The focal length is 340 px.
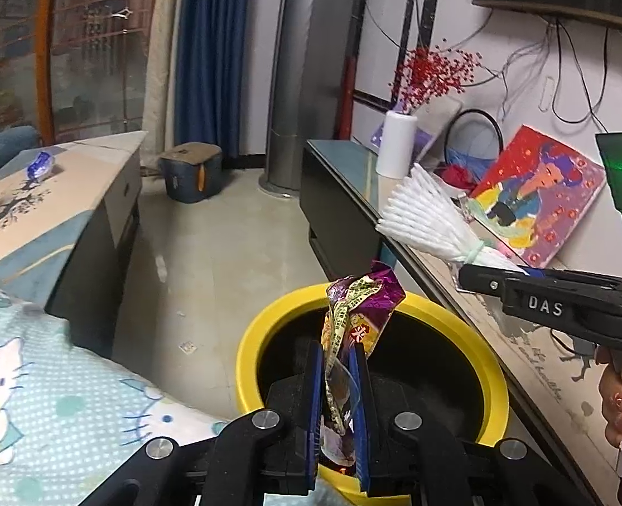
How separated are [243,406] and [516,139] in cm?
89.5

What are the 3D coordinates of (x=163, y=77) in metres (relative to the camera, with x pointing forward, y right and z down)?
(1.582, -0.820, -0.964)

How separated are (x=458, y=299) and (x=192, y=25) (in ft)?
6.086

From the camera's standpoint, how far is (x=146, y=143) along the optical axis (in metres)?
1.751

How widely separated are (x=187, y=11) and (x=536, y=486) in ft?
6.763

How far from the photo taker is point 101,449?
16.1 cm

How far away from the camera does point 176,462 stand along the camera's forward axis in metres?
0.059

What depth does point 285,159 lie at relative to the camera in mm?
1782

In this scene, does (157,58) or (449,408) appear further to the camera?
(157,58)

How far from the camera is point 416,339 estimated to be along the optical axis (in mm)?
413

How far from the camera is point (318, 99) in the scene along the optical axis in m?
1.661

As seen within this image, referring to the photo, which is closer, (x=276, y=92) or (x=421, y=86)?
(x=421, y=86)

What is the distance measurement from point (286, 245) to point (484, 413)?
1222 millimetres

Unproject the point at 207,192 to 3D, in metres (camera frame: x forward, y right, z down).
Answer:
(1.730, -0.547, -0.319)

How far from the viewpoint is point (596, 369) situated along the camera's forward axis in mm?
405

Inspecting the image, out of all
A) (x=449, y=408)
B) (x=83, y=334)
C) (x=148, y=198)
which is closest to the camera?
(x=449, y=408)

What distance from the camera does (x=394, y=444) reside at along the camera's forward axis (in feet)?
0.221

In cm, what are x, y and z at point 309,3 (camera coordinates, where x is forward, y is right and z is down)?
(133.0, -3.2, -120.2)

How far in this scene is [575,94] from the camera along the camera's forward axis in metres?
0.572

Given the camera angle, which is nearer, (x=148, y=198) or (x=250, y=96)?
(x=148, y=198)

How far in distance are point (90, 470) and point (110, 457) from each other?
0.058 ft

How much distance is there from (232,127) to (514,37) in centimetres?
157.9

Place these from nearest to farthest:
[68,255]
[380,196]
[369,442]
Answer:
1. [369,442]
2. [68,255]
3. [380,196]
